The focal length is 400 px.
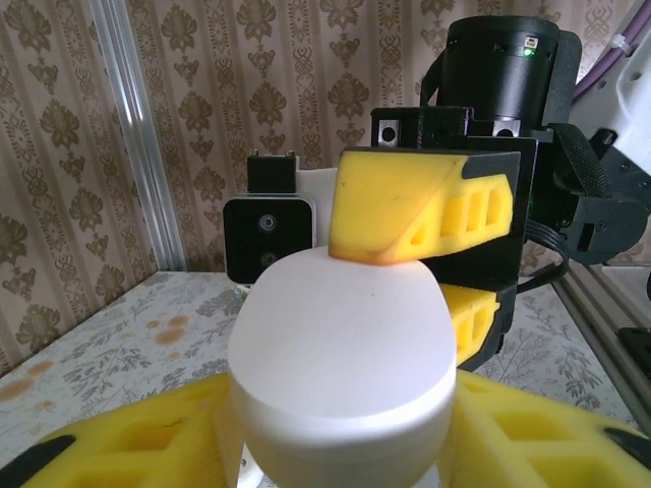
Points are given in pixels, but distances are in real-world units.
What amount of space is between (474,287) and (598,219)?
0.403ft

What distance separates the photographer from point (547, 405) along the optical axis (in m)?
0.07

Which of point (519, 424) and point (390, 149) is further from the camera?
point (390, 149)

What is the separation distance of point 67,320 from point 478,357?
665 millimetres

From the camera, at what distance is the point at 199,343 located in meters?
0.53

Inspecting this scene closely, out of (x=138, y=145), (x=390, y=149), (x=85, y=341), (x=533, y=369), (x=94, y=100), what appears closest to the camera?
(x=390, y=149)

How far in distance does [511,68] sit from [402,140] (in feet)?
0.27

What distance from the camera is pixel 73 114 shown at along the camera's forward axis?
62.3 centimetres

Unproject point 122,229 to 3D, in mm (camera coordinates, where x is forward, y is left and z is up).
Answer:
(721, 378, 28)

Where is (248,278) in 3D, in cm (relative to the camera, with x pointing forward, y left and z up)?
(18.6, 3.8, -1.6)

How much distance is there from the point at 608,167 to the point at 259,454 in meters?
0.25

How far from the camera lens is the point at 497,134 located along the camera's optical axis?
5.93 inches

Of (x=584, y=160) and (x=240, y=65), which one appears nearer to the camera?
(x=584, y=160)

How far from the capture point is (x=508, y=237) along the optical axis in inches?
5.70

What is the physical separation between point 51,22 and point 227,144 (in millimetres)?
305

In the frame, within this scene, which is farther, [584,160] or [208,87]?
[208,87]

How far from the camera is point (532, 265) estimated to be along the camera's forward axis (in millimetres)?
669

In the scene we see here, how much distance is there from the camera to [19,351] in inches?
21.16

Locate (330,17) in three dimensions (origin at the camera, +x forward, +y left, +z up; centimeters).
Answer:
(61.0, -0.2, 35.2)

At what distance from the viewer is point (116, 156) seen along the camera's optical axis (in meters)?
0.71

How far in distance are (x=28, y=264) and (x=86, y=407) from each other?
24.8 centimetres

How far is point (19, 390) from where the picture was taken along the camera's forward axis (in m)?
0.47

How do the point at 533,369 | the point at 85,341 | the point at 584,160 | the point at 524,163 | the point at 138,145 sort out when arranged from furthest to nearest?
1. the point at 138,145
2. the point at 85,341
3. the point at 533,369
4. the point at 584,160
5. the point at 524,163
